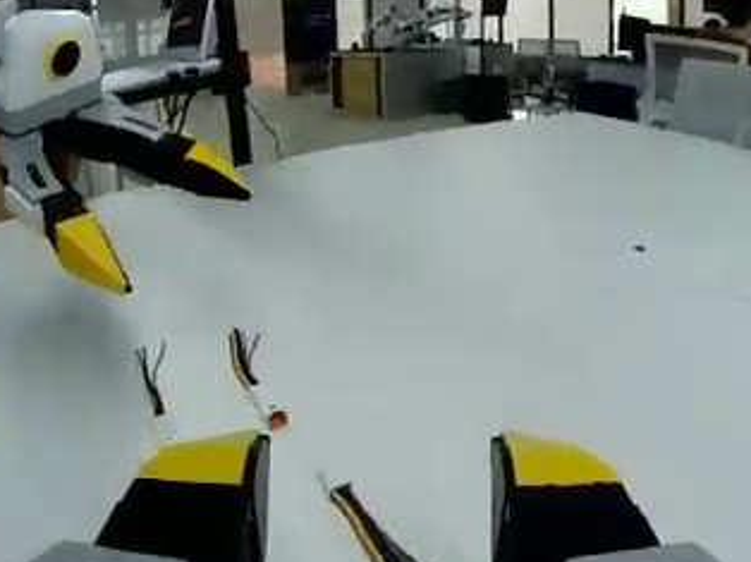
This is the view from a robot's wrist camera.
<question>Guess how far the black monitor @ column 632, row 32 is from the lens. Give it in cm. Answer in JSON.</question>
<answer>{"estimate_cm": 436.3}</answer>
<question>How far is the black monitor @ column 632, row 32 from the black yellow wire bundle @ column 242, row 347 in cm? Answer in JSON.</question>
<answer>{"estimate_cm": 531.3}</answer>
